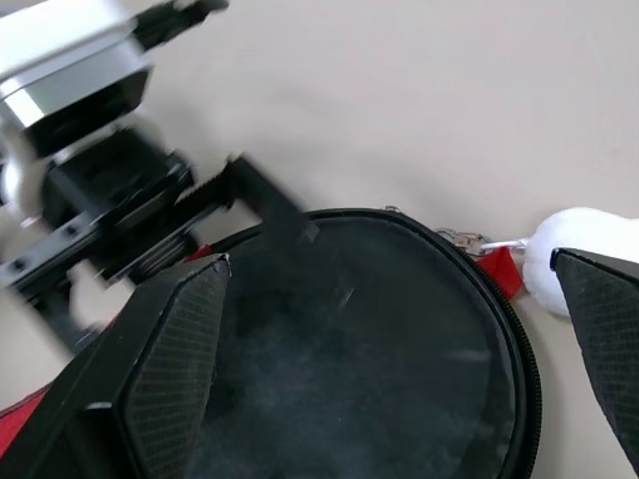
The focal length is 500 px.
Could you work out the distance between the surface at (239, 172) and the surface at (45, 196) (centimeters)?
7.2

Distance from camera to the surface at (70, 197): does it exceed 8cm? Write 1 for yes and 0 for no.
1

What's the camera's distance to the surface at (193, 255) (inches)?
8.2

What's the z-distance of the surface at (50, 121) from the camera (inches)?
5.4

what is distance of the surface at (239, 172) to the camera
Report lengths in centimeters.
20.6

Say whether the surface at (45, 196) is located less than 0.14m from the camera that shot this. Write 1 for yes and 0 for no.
0

